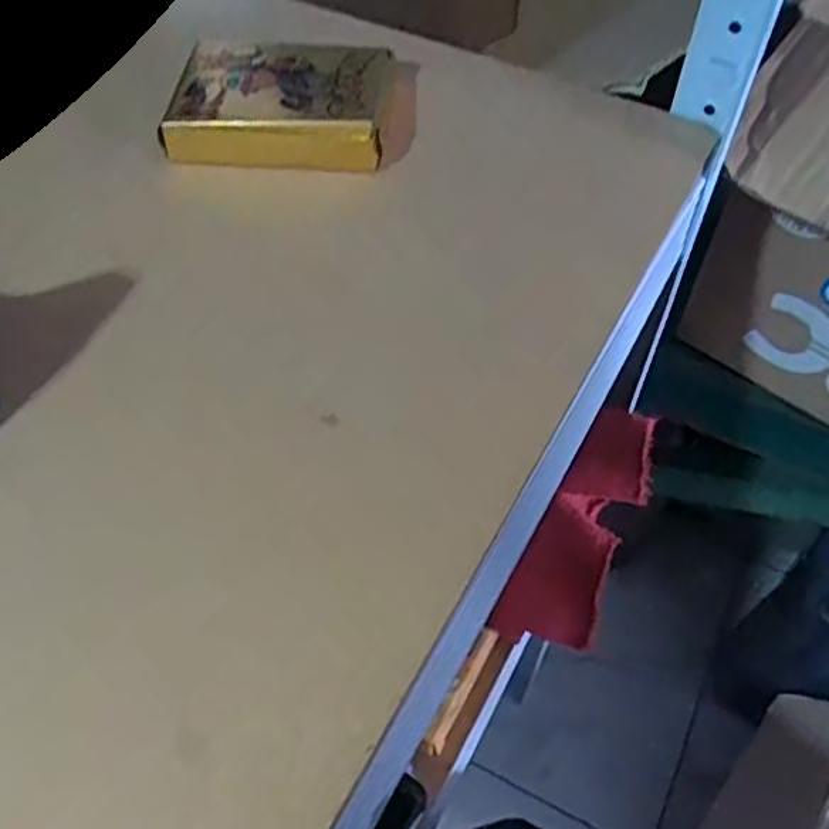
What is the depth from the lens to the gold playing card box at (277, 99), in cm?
36.8
